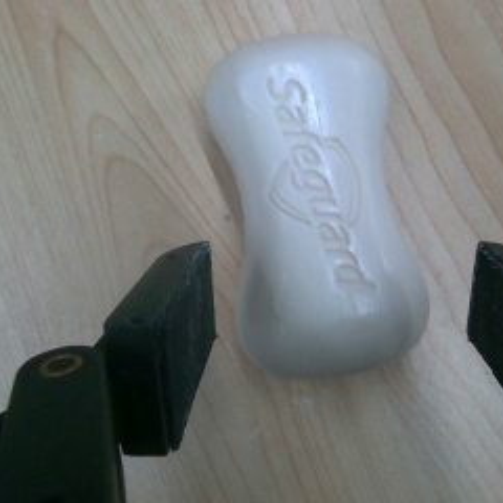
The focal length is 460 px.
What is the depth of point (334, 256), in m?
0.110
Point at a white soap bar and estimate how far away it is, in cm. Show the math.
Pixel: (334, 294)
Endpoints: (293, 36), (341, 372)
Apparent size = √((341 − 293)² + (372 − 36)²) = 339 px
Actual size ≈ 8.8 cm
Depth = focal length × actual size ÷ apparent size = 460 × 8.8 ÷ 339 = 11.9 cm
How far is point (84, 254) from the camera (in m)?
0.138
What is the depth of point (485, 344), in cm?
9.4
